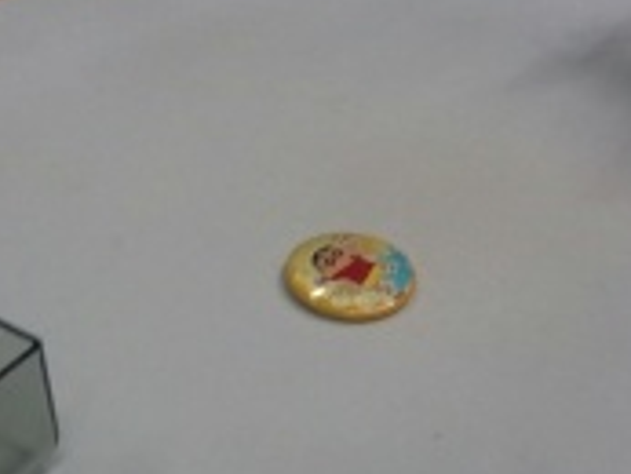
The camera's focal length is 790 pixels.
The distance between the camera and the point at [96, 180] comes out to 0.321 meters.
The distance between the camera and the point at [158, 384] comes out to 0.230 meters.
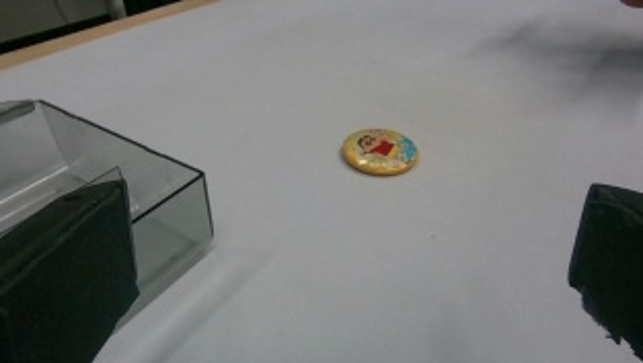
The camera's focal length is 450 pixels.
The distance between the camera and the point at [173, 202] comes out to 0.165 meters.
The distance between the camera and the point at [619, 347] comes out to 0.168 meters.
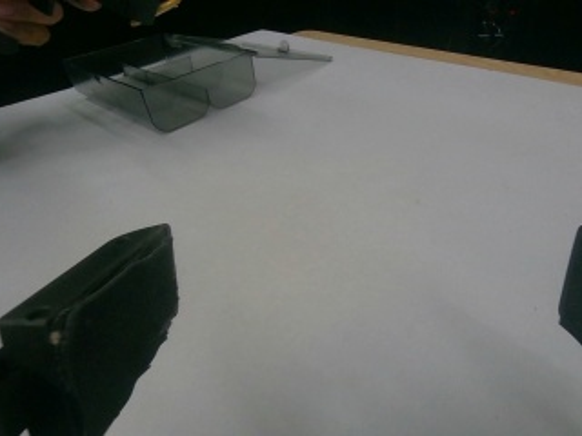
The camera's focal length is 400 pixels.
The distance between the camera and the point at [131, 258] comes out to 0.071 meters.
The distance between the camera and the point at [71, 95] comes out to 0.498 meters.
